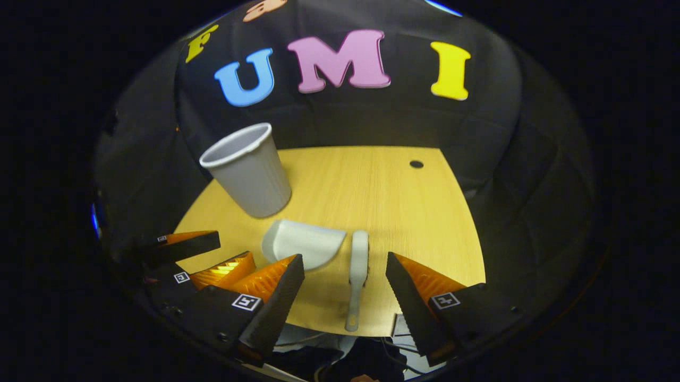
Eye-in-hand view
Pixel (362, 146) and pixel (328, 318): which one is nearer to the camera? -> pixel (328, 318)
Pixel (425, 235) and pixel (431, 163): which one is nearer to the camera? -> pixel (425, 235)
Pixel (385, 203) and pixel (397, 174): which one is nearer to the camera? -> pixel (385, 203)
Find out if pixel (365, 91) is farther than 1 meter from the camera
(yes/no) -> no
